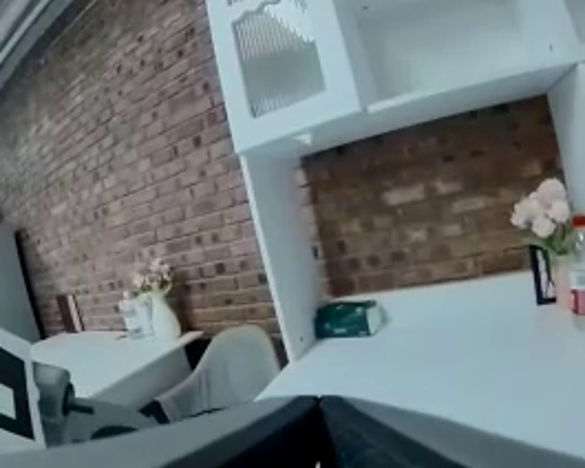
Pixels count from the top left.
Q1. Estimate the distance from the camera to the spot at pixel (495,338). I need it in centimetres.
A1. 63.0 centimeters.

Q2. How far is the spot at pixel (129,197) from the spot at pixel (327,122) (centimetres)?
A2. 110.9 centimeters.

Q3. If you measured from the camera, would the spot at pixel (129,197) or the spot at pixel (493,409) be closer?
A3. The spot at pixel (493,409).

